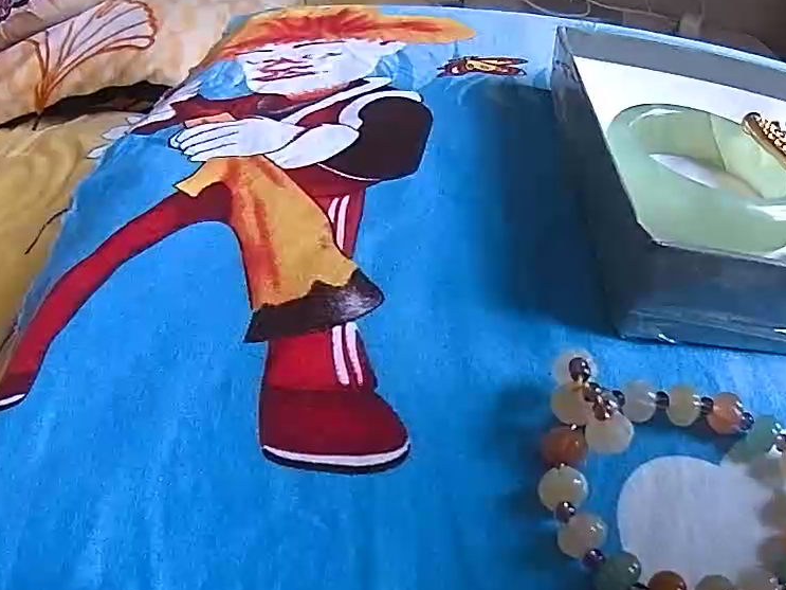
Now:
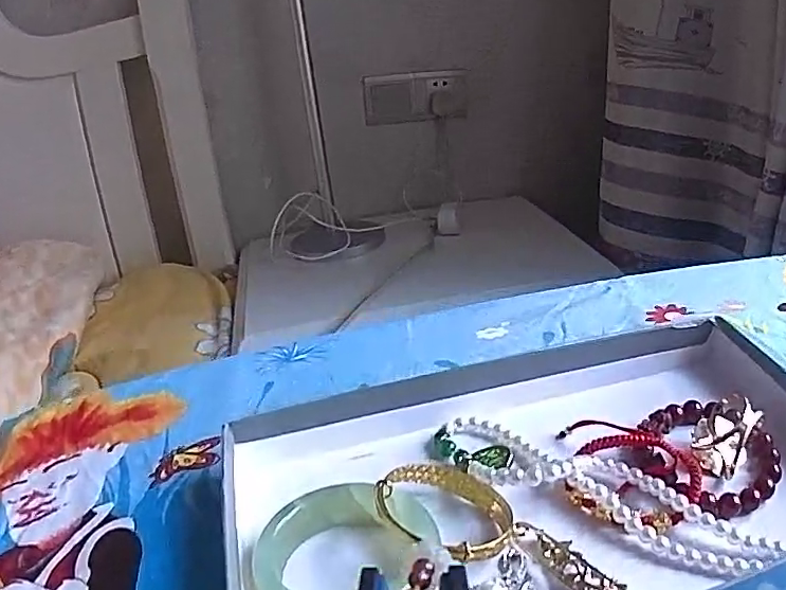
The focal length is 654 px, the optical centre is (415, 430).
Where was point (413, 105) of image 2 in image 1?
out of view
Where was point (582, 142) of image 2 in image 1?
out of view
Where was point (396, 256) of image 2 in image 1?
hidden
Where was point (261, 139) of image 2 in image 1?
out of view
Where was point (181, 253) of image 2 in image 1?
out of view
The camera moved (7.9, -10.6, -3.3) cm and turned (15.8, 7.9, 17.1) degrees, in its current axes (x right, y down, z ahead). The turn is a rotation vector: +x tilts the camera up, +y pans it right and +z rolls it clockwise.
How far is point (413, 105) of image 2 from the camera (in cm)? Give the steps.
In image 1: out of view, so can't triangulate
Estimated depth ≈ 100.7 cm
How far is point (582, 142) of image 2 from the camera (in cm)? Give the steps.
In image 1: out of view, so can't triangulate
Estimated depth ≈ 110.4 cm
